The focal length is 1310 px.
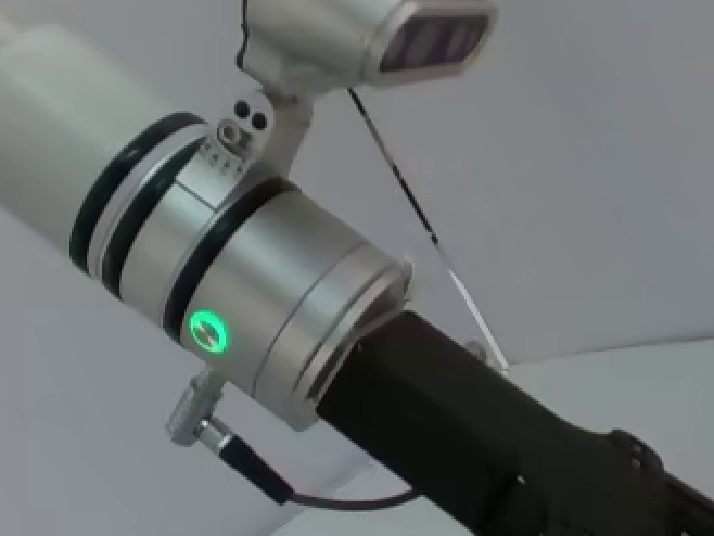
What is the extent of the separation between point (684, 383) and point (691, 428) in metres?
0.076

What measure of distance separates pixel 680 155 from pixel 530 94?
12.1 centimetres

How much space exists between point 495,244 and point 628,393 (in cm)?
18.8

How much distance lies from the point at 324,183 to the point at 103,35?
0.192 metres

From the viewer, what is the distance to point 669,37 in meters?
0.721

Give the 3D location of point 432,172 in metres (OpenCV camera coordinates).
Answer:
(0.057, -0.071, 0.976)

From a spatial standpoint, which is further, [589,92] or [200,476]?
[200,476]

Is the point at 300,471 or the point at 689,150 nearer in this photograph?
the point at 689,150

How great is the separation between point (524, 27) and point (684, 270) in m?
0.182

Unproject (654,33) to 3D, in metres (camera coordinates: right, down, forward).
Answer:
(0.166, -0.131, 0.728)

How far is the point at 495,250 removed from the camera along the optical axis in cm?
96.4

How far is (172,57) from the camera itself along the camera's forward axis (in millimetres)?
956

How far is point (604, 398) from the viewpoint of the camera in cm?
82.8

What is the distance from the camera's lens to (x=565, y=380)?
0.911 metres

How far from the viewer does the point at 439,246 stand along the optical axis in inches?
40.12

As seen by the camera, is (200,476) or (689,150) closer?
(689,150)

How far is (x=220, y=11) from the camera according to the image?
0.970 meters

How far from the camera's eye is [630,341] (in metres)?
0.891

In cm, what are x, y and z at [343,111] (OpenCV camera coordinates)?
(-1.0, -11.9, 99.9)

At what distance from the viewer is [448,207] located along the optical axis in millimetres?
984

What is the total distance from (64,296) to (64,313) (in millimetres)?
12
